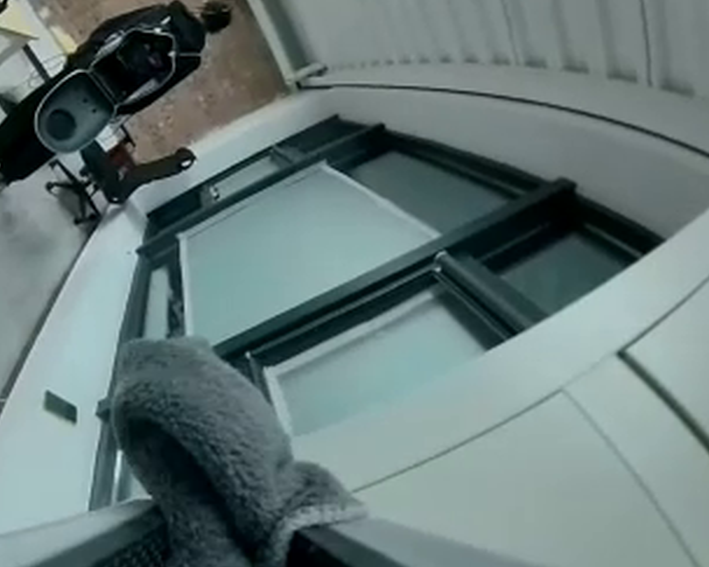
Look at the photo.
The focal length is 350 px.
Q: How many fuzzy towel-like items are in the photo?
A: There is one fuzzy towel-like item.
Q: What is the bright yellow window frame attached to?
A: The window frame is dark, not bright yellow, and it is set into a pale wall.
Q: What's the 3D distance the grey cloth at (208, 500) to pixel (248, 290), in metres?
A: About 1.74 metres
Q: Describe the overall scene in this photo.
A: A tilted, wide-angle view shows a dark-framed window with pale panels, set in a light-coloured wall. A soft piece of fabric is in the foreground near the bottom edge. At the upper left there is dark equipment above a brownish floor.
